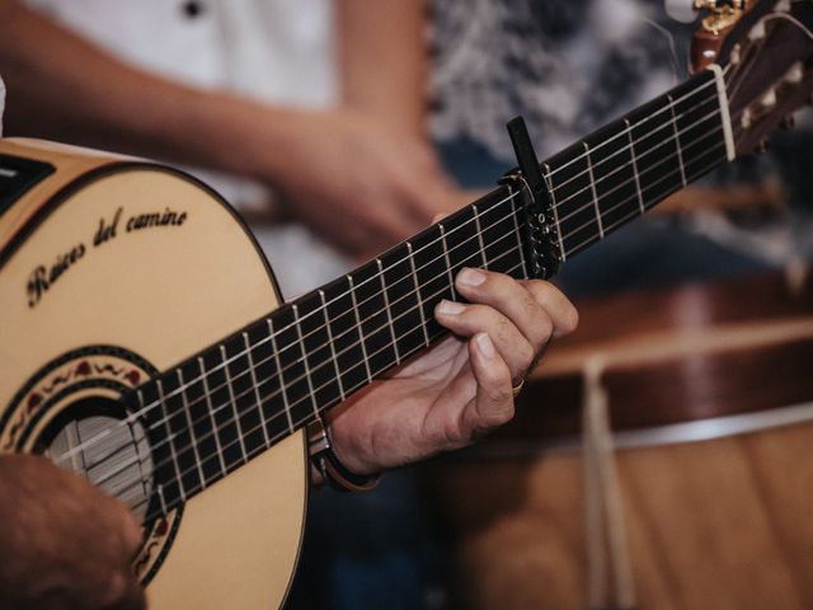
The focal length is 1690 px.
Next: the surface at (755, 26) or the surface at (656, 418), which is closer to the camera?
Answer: the surface at (755, 26)
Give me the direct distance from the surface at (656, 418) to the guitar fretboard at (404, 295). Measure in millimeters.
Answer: 398 millimetres
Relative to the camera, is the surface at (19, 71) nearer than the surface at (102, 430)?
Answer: no
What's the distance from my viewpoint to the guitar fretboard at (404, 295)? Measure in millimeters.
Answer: 971 millimetres
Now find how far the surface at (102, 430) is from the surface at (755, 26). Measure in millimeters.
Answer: 464 millimetres
